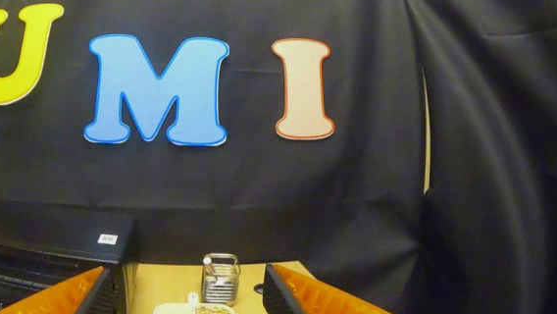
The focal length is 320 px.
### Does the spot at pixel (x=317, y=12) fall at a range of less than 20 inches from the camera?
No

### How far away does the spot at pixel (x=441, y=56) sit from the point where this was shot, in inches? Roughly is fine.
33 inches

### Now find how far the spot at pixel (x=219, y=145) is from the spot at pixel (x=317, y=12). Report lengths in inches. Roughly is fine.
21 inches

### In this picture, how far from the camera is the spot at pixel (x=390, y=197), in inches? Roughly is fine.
35 inches

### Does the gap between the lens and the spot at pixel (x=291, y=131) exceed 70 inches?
No

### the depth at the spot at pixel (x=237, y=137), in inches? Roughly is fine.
30 inches

